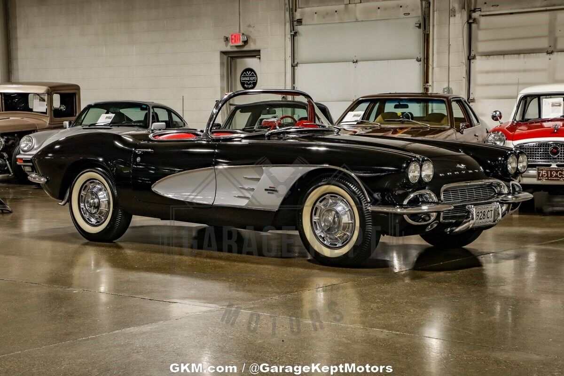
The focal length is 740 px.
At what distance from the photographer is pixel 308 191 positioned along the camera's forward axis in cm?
554

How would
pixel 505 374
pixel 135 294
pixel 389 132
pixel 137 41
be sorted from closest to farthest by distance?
pixel 505 374, pixel 135 294, pixel 389 132, pixel 137 41

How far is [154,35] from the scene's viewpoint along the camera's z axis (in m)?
18.6

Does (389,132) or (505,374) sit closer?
(505,374)

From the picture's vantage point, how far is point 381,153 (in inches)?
209

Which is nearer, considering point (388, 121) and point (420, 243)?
point (420, 243)

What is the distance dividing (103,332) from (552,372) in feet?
7.12

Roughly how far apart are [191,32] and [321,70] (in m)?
3.67

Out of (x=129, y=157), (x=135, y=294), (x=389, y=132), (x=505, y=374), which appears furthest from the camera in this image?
(x=389, y=132)

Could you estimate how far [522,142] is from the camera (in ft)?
30.2

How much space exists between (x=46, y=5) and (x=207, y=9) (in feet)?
17.3

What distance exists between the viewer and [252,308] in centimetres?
427

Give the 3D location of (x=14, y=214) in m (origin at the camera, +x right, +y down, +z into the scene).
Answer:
(-3.19, 0.32, 8.78)

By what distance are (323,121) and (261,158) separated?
4.54ft

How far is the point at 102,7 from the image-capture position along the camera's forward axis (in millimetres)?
19344

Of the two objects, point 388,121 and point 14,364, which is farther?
point 388,121

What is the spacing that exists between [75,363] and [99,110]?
30.1ft

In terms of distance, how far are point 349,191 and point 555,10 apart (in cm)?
1065

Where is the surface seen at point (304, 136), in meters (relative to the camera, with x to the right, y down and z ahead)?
(0.19, -0.43, 6.13)

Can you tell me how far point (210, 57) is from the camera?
706 inches

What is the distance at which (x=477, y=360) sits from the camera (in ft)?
10.8

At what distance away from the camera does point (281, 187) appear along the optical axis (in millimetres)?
5617

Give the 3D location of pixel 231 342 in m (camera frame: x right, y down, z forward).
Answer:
(-0.25, 0.75, 3.58)
